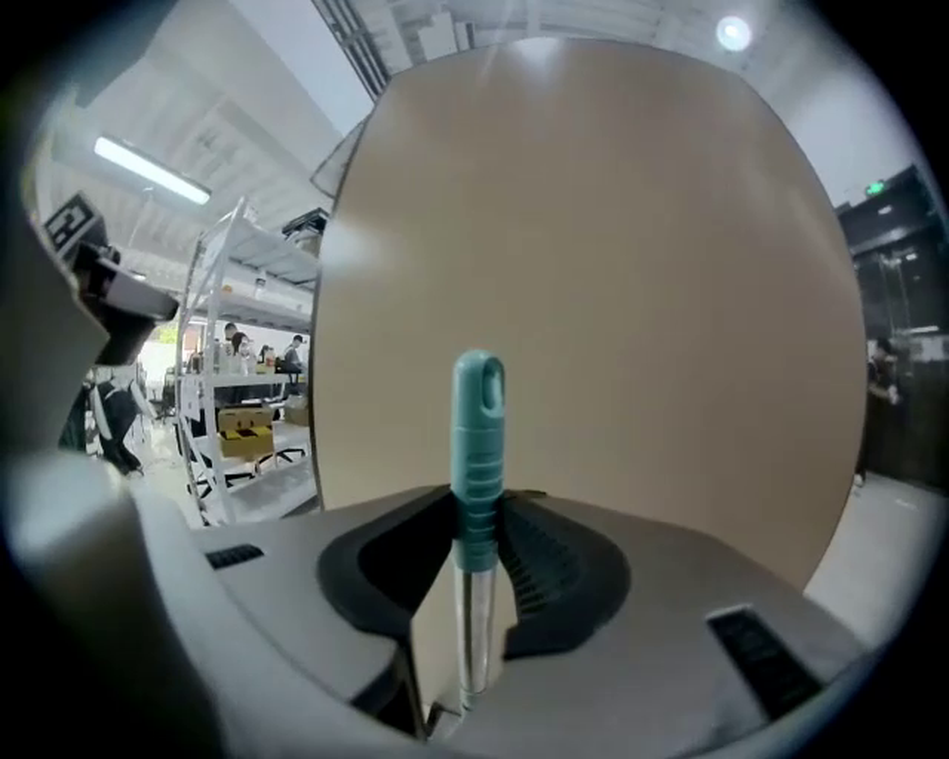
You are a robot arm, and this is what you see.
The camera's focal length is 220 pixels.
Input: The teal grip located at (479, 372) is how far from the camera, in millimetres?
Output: The camera is 92 mm from the teal grip located at (479, 372).
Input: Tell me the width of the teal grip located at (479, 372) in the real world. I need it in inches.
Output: Just about 0.9 in.
